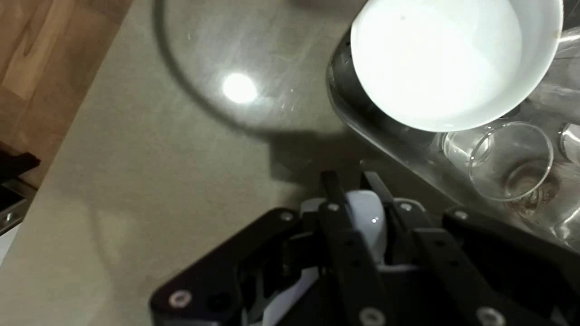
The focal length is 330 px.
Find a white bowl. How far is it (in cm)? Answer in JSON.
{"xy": [454, 55], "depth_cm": 30.4}
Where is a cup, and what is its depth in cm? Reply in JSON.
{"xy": [500, 152], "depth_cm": 34.1}
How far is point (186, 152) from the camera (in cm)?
18.7
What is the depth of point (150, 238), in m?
0.207
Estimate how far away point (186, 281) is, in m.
0.088
